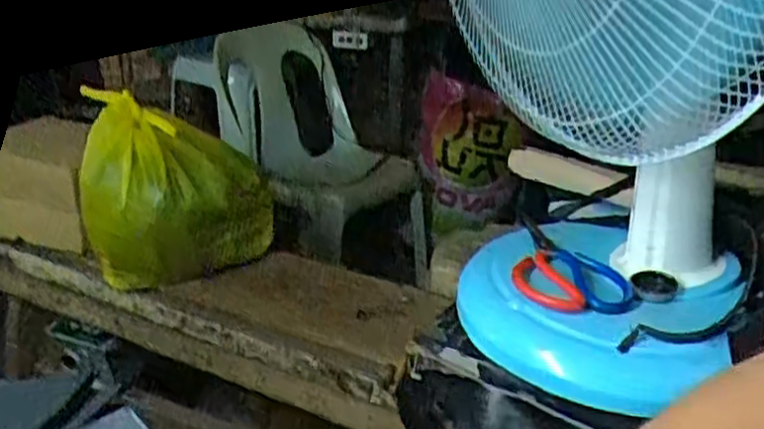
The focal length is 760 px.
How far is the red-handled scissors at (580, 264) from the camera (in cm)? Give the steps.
Edges: (518, 217), (639, 298)
Actual span parallel to the image plane ≈ 14.2 cm
Span in the image = √((639 − 518)² + (298 − 217)²) = 146 px
Distance = focal length × actual span / span in the image = 760 × 14.2 / 146 = 73.9 cm
